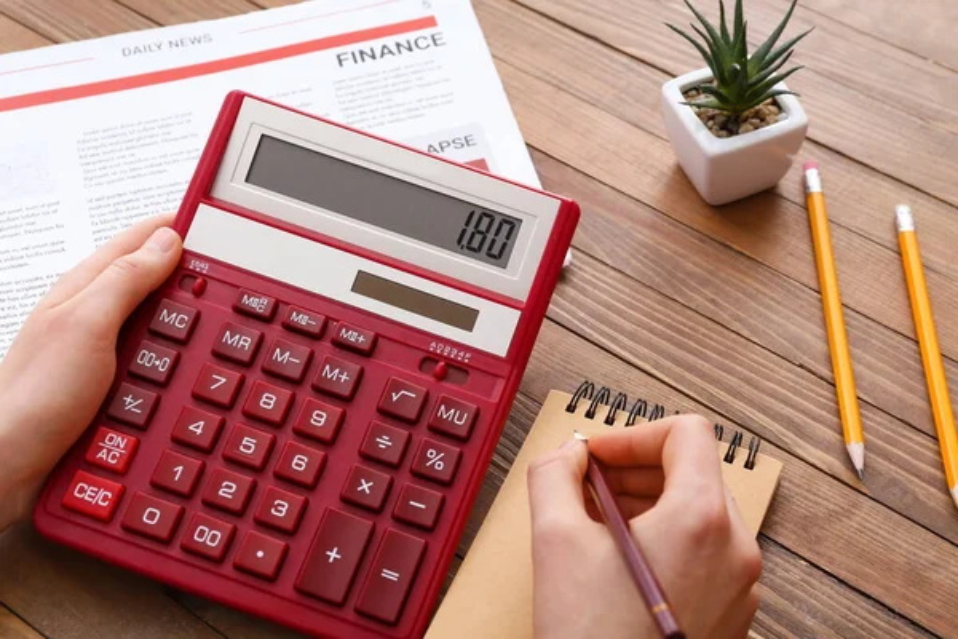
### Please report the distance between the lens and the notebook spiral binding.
27.5 inches

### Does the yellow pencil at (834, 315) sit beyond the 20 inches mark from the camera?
Yes

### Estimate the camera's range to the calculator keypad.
26.0 inches

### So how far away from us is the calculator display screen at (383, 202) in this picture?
27.3 inches

